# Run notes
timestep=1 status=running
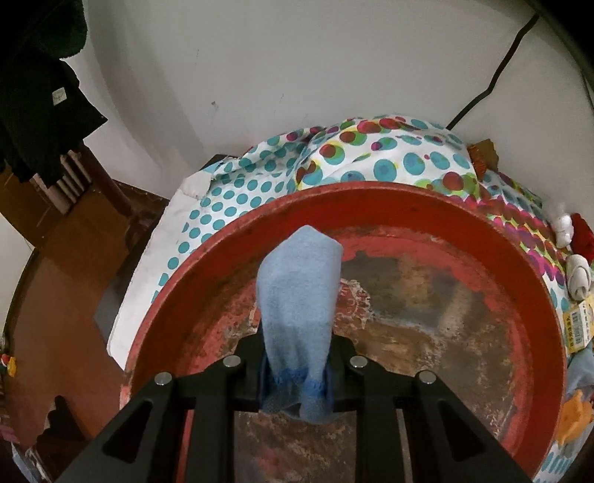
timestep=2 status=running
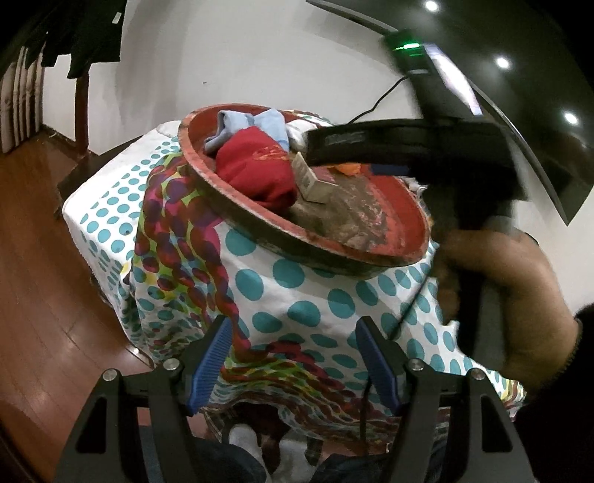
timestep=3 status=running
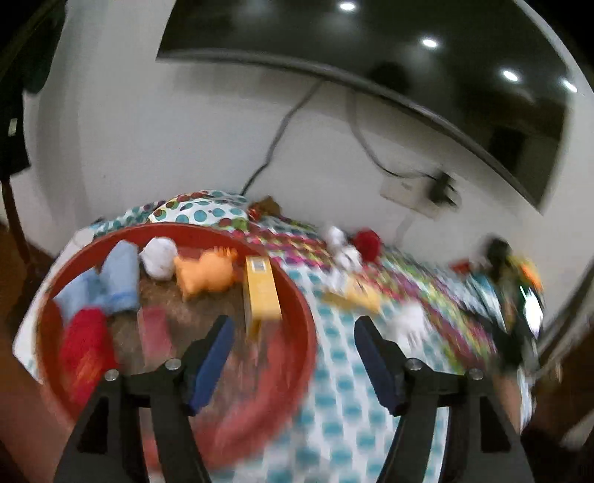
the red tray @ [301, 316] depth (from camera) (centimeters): 25.3
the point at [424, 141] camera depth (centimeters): 38.2
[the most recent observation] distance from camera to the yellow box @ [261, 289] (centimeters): 24.6
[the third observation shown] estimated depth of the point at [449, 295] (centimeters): 44.4
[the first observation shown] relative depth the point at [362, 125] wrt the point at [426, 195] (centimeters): 8.1
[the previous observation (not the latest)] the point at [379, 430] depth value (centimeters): 31.7
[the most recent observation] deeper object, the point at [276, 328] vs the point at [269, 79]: point at [269, 79]
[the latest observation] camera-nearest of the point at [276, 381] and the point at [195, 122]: point at [276, 381]
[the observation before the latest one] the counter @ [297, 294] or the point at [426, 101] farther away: counter @ [297, 294]
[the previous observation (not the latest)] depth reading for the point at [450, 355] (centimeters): 18.0
